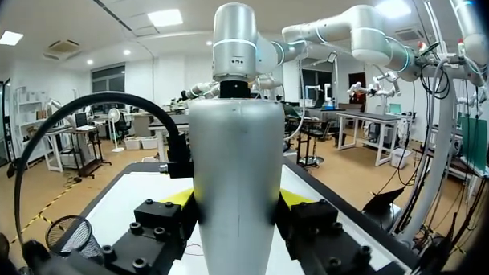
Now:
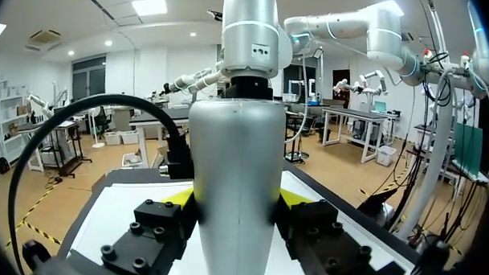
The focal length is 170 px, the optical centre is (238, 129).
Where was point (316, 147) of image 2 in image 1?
[332, 151]
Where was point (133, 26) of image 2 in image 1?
[150, 37]
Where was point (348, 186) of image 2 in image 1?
[359, 189]
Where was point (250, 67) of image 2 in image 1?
[230, 73]
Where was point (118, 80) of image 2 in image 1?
[137, 87]
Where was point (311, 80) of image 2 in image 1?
[326, 85]
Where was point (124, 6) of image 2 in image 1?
[140, 18]
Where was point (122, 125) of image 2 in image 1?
[142, 131]
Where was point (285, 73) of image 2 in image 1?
[302, 79]
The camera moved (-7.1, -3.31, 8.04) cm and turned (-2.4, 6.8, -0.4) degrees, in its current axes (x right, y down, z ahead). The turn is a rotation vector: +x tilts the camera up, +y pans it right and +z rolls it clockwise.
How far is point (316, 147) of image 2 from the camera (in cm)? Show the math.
Same point in image 1: (332, 151)
Lens distortion: too large to triangulate
Depth ≈ 305.8 cm
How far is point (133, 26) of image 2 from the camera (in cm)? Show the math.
Same point in image 1: (150, 37)
Lens distortion: too large to triangulate
Depth ≈ 265.8 cm
